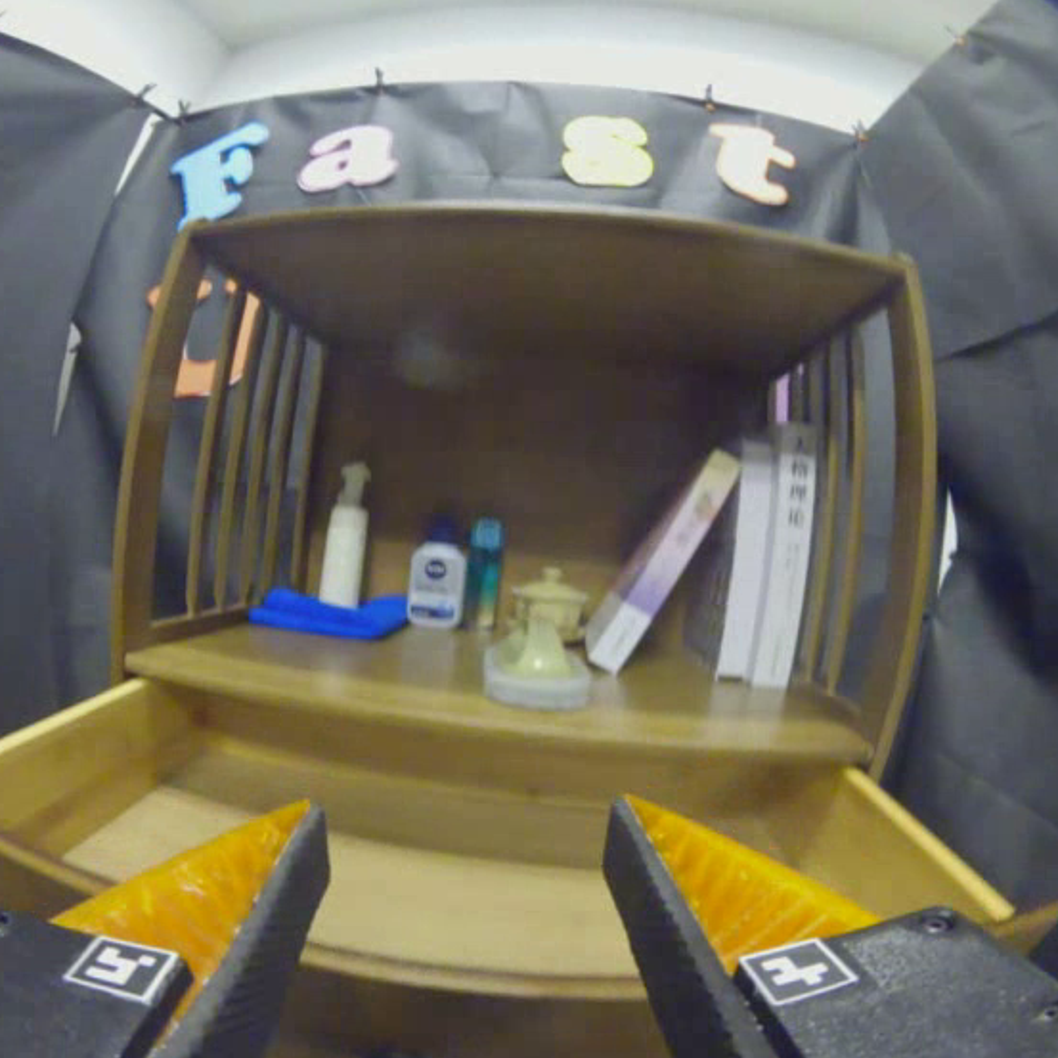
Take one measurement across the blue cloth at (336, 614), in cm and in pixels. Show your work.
Physical size ≈ 15.7 cm
Endpoints: (253, 610), (406, 618)
Size in the image = √((406 − 253)² + (618 − 610)²) = 153 px
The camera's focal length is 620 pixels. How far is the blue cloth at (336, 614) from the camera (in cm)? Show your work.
Depth = focal length × physical size ÷ size in the image = 620 × 15.7 ÷ 153 = 63.6 cm
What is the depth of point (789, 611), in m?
0.50
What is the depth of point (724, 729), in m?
0.38
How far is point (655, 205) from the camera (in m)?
0.99
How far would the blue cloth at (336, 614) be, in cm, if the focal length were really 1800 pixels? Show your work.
Depth = focal length × physical size ÷ size in the image = 1800 × 15.7 ÷ 153 = 184.7 cm
